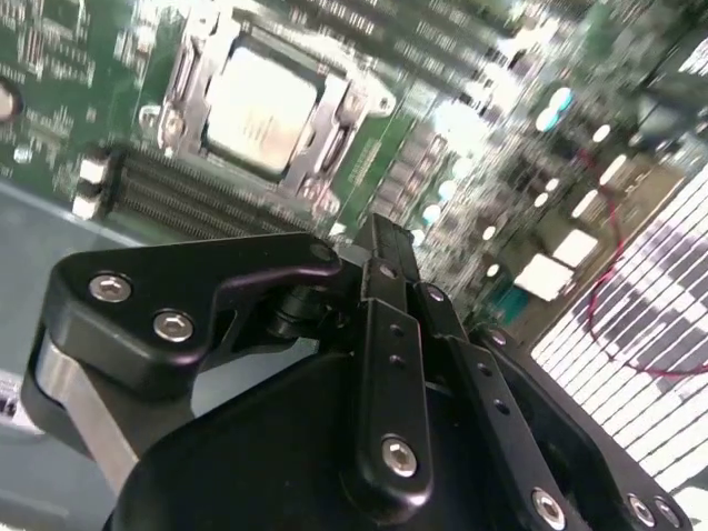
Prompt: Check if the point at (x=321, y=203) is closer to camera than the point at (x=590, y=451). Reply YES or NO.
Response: NO

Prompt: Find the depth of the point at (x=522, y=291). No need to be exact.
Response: about 23 centimeters

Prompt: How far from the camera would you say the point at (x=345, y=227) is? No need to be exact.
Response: about 23 centimeters

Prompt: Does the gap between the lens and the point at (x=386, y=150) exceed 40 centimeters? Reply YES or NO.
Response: NO

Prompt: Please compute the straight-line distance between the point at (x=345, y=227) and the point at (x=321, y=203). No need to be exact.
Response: about 2 centimeters

